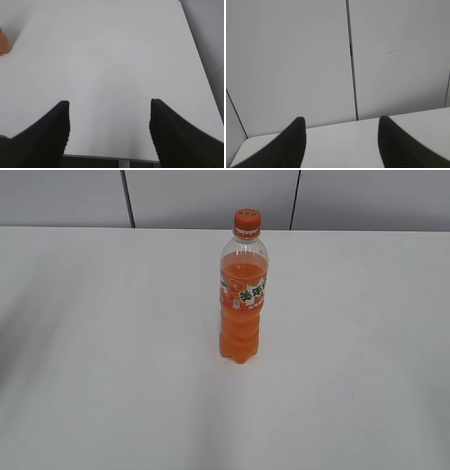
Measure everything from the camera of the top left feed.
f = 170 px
1. Distance, point 137,156 to point 37,59 (centimeters)? Number only.
31.9
2. What is the distance between the camera and the bottle at pixel 3,41 (centimeters)? Number only.
40.9
3. How much farther away does point 117,14 sit than point 37,59 (centimeters)? Number only.
14.4
4. Point 76,102 and point 137,156: which one is nearer to the camera?
point 137,156
5. Is point 172,49 located more distant from the camera compared to point 79,106? True or false?
True
6. distance from camera to point 20,118 (centimeters)? Number only.
33.6
